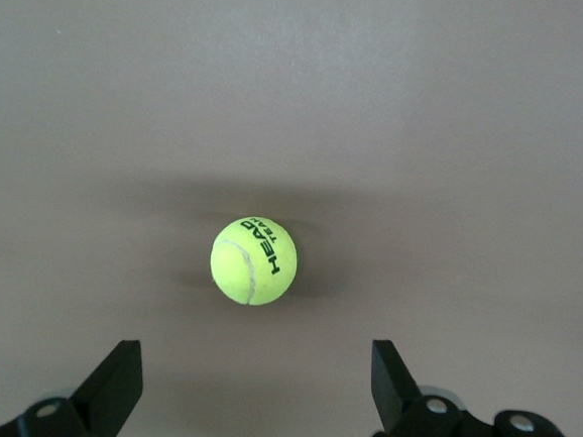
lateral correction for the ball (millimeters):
10 to the left
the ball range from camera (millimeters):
278
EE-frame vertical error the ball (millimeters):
9 up
